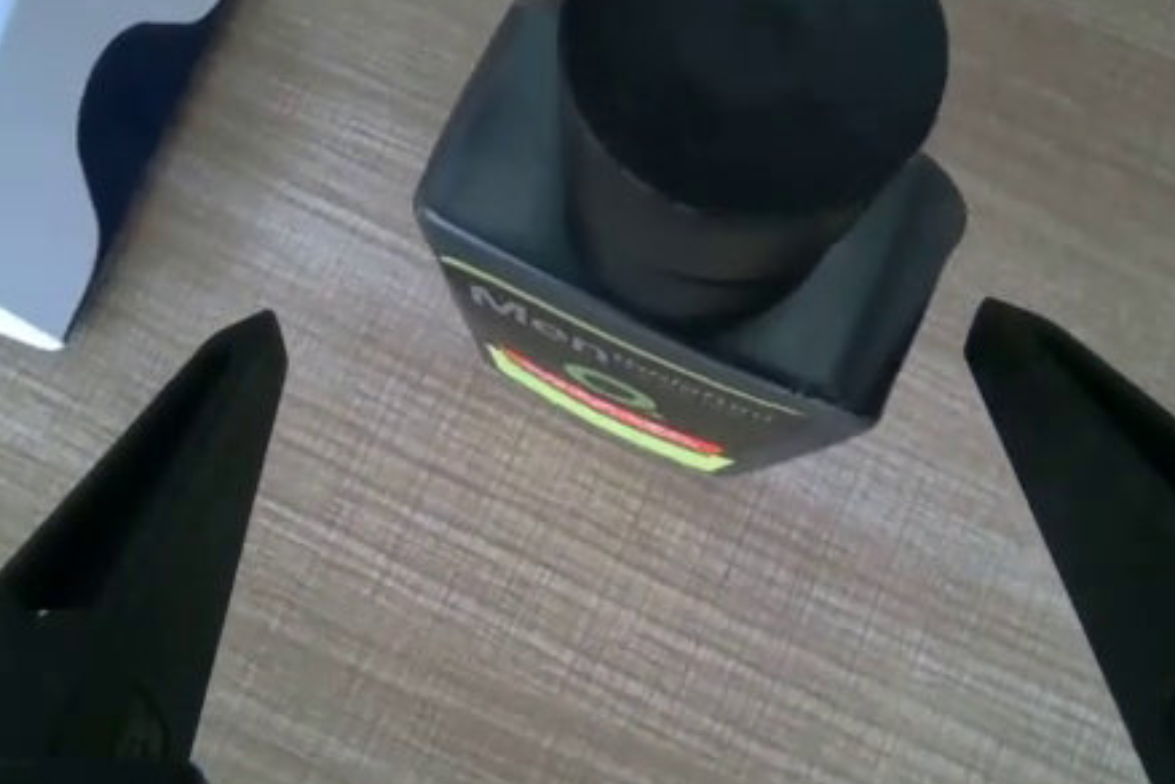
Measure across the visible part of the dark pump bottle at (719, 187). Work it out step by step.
Real size ≈ 6.4 cm
Edge pixels: (421, 187), (954, 187)
Apparent size = 954 − 421 = 533 px
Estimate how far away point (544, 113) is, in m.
0.102
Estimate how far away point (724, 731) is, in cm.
19.0
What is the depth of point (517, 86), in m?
0.103
